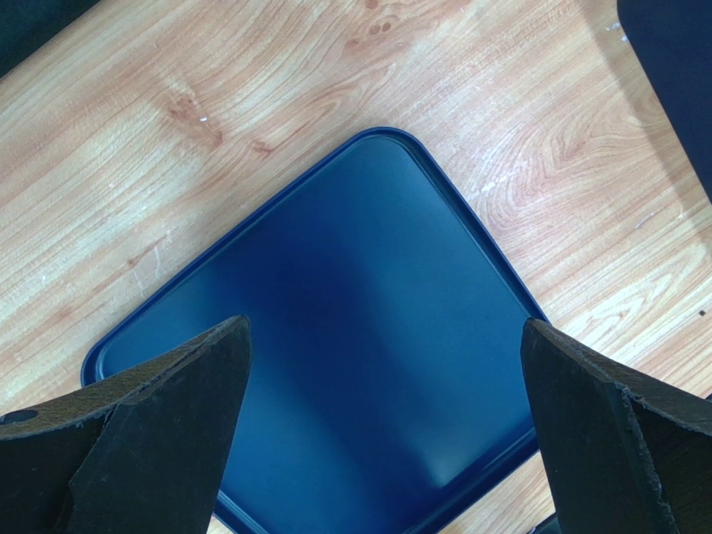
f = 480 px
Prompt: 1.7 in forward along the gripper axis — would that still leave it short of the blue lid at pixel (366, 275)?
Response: Yes

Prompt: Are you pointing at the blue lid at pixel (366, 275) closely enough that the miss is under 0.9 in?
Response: No

